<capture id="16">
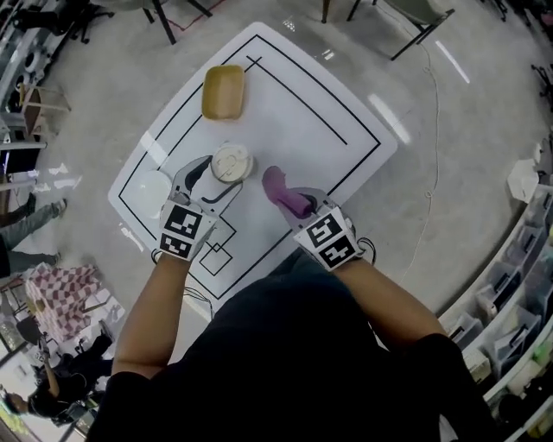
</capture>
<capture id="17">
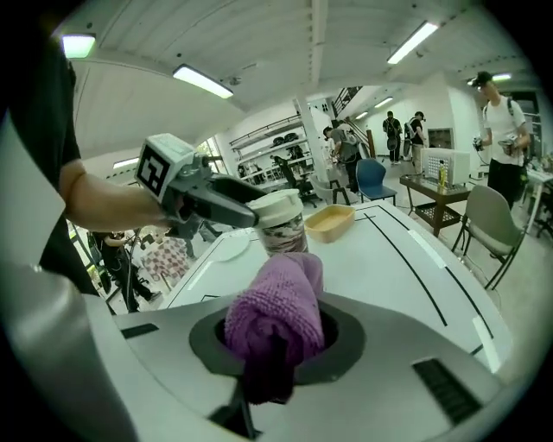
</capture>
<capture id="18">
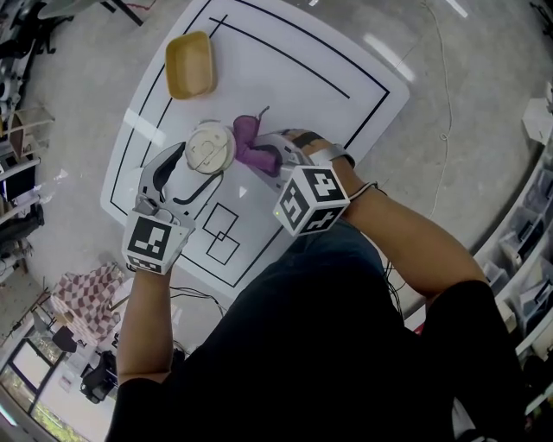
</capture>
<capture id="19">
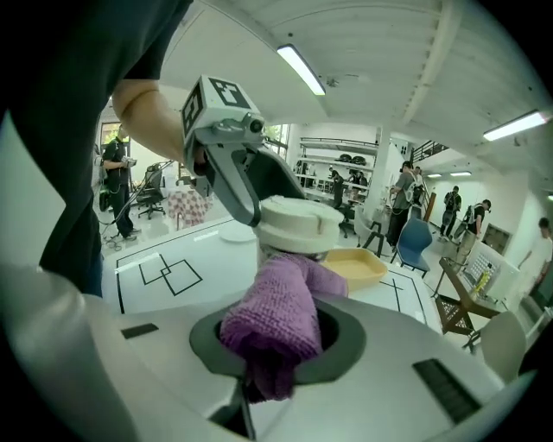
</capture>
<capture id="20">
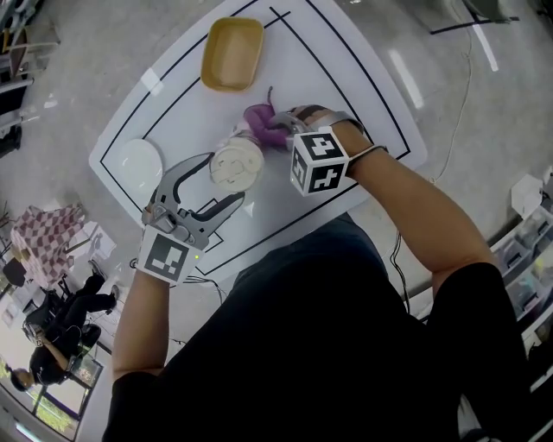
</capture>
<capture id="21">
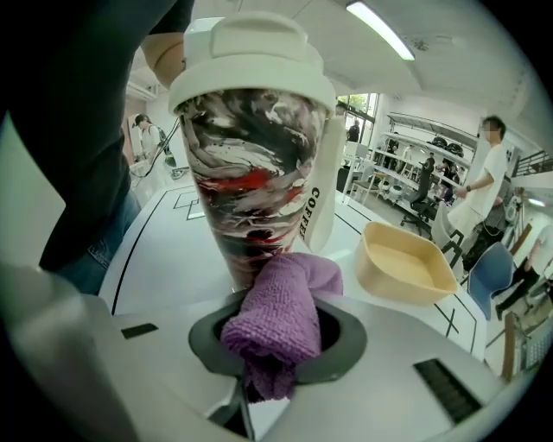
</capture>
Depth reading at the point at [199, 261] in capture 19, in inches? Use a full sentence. From the lens, the point at [199, 261] in capture 19 is about 12.0 in away.
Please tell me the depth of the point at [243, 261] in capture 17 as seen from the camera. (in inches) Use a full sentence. From the lens, the point at [243, 261] in capture 17 is about 16.4 in away.
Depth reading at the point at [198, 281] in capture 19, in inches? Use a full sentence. The point at [198, 281] in capture 19 lies at roughly 9.6 in from the camera.
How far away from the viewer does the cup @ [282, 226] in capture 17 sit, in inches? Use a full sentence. Seen from the camera, the cup @ [282, 226] in capture 17 lies at a depth of 7.0 in.
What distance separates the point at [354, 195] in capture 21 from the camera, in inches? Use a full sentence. Looking through the camera, the point at [354, 195] in capture 21 is about 101.3 in away.
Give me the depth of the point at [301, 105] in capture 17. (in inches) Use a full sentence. The distance from the camera to the point at [301, 105] in capture 17 comes out to 102.0 in.
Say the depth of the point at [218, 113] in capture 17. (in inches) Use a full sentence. The point at [218, 113] in capture 17 lies at roughly 102.5 in from the camera.
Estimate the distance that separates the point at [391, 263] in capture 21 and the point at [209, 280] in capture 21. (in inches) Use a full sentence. The point at [209, 280] in capture 21 lies at a distance from the point at [391, 263] in capture 21 of about 11.4 in.
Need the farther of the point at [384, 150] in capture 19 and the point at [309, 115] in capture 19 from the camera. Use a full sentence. Of the two, the point at [384, 150] in capture 19 and the point at [309, 115] in capture 19, the farther is the point at [309, 115] in capture 19.
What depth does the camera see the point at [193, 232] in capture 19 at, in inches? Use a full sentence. The point at [193, 232] in capture 19 appears at a camera distance of 16.9 in.
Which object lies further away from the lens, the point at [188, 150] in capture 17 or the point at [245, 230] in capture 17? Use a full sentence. Of the point at [188, 150] in capture 17 and the point at [245, 230] in capture 17, the one sitting further away is the point at [245, 230] in capture 17.
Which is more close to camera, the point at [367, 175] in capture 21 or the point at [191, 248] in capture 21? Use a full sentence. When the point at [367, 175] in capture 21 and the point at [191, 248] in capture 21 are compared by distance to the camera, the closer is the point at [191, 248] in capture 21.
